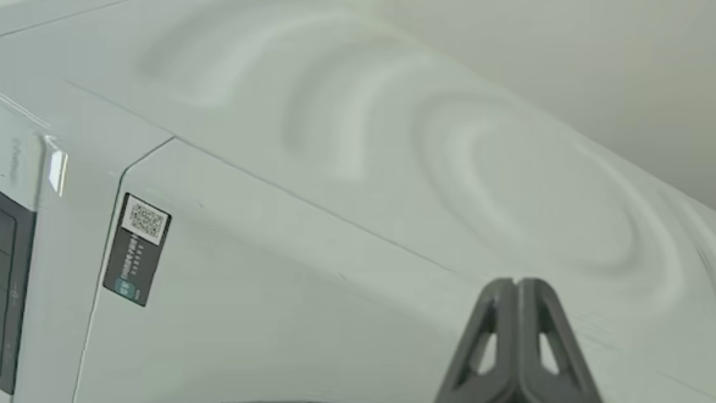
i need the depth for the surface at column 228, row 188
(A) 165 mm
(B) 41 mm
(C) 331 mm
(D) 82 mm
(C) 331 mm
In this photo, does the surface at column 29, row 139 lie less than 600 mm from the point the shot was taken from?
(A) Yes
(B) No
(A) Yes
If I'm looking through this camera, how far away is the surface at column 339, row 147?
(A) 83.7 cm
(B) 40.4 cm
(B) 40.4 cm
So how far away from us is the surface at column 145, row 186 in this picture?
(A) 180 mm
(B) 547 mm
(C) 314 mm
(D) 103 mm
(C) 314 mm
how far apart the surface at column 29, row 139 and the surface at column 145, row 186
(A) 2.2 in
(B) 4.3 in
(A) 2.2 in
